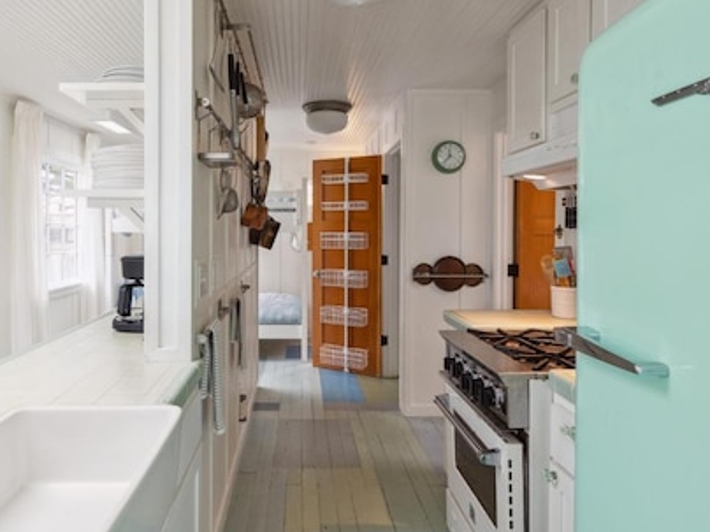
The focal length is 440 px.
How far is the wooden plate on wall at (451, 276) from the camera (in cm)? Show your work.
Edge pixels: (449, 255), (449, 292)
Actual span ≈ 26.7 cm
Span in the image = 292 - 255 = 37 px
Distance = focal length × actual span / span in the image = 440 × 26.7 / 37 = 317.5 cm
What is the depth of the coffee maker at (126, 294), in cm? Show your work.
Edge pixels: (129, 255), (127, 332)
Actual span ≈ 34.2 cm
Span in the image = √((129 - 127)² + (332 - 255)²) = 77 px
Distance = focal length × actual span / span in the image = 440 × 34.2 / 77 = 195.4 cm
